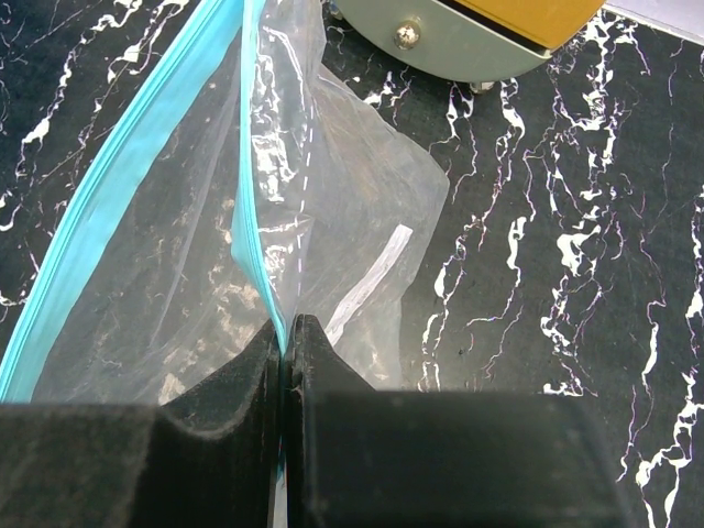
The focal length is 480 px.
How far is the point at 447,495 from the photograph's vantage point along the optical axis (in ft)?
0.099

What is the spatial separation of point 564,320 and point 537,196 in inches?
4.60

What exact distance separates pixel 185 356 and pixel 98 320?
0.052 m

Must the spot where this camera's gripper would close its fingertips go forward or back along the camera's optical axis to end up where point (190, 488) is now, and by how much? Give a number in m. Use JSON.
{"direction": "back", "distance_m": 0.100}

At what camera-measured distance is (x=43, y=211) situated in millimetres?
370

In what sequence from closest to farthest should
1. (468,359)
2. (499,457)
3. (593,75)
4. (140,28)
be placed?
(499,457) < (468,359) < (140,28) < (593,75)

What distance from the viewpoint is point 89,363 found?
0.246m

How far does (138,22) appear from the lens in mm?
431

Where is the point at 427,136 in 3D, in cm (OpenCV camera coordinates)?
(6.9, -11.9, 45.5)

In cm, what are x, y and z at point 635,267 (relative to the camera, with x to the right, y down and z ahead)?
(25.9, 0.4, 45.7)

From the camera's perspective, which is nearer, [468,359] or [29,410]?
[29,410]

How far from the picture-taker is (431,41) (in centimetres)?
41.1

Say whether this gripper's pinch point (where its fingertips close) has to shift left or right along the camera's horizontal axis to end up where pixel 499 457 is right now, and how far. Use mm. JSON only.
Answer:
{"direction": "right", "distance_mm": 30}

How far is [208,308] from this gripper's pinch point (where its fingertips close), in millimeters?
128

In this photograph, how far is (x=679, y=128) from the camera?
512mm

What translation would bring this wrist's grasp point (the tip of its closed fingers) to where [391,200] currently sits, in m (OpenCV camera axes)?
(0.044, -0.057, 0.148)

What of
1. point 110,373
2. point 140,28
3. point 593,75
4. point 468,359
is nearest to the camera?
point 110,373

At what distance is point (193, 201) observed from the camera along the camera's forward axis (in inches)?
10.62

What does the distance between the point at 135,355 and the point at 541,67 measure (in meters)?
0.472

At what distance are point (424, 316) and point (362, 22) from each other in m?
0.265

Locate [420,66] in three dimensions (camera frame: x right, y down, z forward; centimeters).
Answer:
(6.2, -18.0, 44.1)

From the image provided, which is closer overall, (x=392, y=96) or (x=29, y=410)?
(x=29, y=410)

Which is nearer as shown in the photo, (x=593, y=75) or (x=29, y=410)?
(x=29, y=410)

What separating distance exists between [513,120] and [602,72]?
4.93 inches

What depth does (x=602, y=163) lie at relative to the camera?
1.584 feet

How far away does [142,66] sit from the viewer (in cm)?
42.0

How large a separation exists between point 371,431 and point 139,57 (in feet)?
1.575
